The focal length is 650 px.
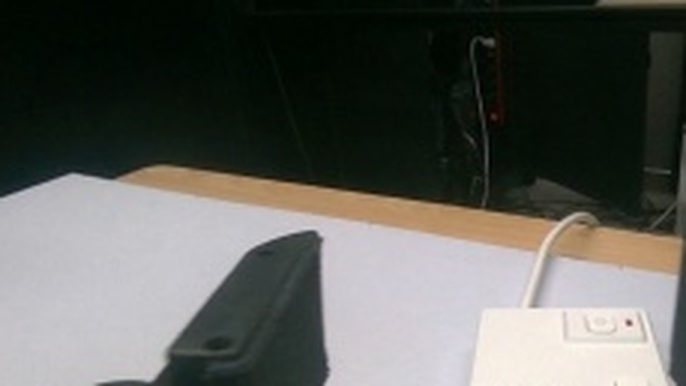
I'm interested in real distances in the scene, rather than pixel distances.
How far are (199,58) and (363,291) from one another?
0.95 metres

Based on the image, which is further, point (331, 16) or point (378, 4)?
point (378, 4)

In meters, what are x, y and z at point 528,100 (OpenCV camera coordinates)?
(0.575, -0.286, 1.970)

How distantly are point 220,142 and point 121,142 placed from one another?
0.24m

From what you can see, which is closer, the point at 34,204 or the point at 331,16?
the point at 34,204

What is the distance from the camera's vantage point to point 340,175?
1.67 metres

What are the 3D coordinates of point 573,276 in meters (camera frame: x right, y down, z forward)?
(0.144, 0.052, 0.390)

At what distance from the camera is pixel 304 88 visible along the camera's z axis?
1.56 m

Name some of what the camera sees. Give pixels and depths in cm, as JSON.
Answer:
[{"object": "main switch", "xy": [603, 324], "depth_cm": 29.6}]

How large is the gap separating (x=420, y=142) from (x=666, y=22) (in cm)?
96.1

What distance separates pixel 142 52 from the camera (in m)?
1.16

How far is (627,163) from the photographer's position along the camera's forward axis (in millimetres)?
1754

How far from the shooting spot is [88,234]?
0.56 metres

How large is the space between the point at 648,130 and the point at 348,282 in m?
1.67

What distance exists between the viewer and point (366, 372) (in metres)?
0.33

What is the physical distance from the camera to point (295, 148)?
156.9 centimetres

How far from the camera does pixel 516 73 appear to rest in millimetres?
1995

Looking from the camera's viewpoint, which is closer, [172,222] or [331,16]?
[172,222]
